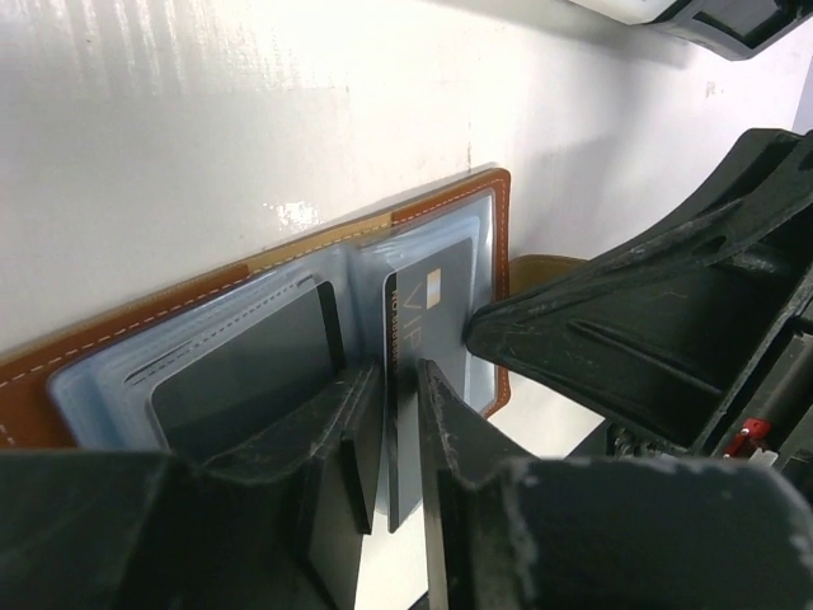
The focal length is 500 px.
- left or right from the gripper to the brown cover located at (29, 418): Left.
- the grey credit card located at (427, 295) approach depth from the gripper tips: 0.8 inches.
